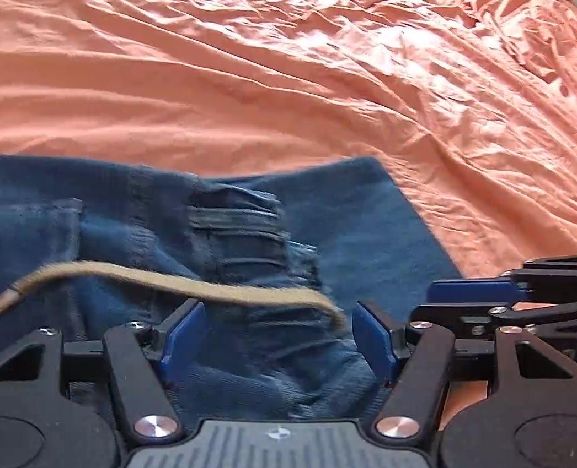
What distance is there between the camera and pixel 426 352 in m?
0.089

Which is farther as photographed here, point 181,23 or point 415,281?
point 181,23

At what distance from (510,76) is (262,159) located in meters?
0.614

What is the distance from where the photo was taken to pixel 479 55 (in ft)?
2.442

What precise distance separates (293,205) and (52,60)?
35.0cm

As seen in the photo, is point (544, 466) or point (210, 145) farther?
point (210, 145)

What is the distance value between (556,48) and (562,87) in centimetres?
11.9

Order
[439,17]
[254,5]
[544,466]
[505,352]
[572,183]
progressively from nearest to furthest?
1. [544,466]
2. [505,352]
3. [572,183]
4. [254,5]
5. [439,17]

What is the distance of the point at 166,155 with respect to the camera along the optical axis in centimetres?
36.9

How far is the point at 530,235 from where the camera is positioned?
1.349 feet

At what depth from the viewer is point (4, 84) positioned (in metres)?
0.382

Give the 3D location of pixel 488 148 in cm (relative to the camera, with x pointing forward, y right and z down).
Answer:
(53.0, 28.5, -11.8)

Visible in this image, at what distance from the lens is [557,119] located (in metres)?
0.649

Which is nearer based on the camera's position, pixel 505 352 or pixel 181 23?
pixel 505 352

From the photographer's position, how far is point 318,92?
507 millimetres

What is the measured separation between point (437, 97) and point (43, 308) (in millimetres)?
591

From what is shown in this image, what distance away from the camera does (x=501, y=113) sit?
2.034ft

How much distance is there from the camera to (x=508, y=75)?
0.705 metres

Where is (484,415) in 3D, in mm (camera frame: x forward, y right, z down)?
(61, 34, 32)

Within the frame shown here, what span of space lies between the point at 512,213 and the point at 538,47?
723 mm

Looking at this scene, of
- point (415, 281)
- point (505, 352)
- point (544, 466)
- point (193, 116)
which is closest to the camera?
point (544, 466)

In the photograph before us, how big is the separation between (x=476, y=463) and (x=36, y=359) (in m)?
0.092

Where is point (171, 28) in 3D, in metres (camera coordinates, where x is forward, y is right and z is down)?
(0.551, -0.177, -0.308)
